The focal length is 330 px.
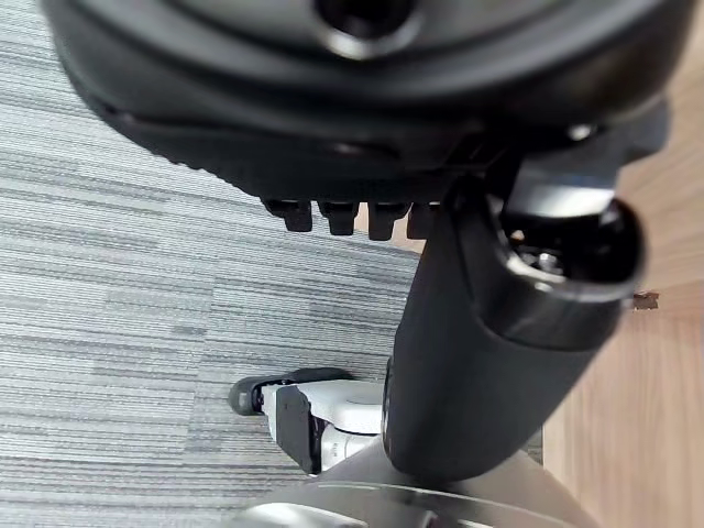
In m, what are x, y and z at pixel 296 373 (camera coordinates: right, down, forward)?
(-0.114, 0.151, 0.533)

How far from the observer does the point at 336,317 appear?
0.563m

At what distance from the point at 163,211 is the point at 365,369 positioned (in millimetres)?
421

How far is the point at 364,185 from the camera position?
6.2 centimetres

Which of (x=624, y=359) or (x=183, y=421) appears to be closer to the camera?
(x=183, y=421)

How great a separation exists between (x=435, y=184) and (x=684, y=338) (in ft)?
2.692

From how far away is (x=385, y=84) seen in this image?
3.8cm

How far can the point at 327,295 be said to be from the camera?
56.6cm

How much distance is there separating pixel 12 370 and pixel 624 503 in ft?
3.190

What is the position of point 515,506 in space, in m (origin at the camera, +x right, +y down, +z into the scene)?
(0.037, 0.056, 0.081)

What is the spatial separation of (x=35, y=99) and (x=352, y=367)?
0.676 meters

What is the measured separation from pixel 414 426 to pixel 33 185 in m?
0.698

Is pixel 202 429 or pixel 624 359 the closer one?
pixel 202 429

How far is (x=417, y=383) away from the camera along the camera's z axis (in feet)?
0.223

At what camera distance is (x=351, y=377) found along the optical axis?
0.551 m

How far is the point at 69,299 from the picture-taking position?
0.486 m

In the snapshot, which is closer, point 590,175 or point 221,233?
point 590,175

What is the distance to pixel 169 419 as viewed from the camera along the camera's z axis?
48.9 cm

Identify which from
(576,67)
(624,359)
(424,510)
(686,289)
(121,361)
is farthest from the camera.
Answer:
(624,359)

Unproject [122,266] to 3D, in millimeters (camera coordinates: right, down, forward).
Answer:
(-377, -22, 507)

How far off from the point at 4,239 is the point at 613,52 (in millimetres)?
719

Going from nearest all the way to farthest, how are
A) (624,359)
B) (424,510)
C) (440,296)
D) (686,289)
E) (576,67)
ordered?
(576,67) < (440,296) < (424,510) < (686,289) < (624,359)

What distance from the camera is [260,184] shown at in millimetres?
65
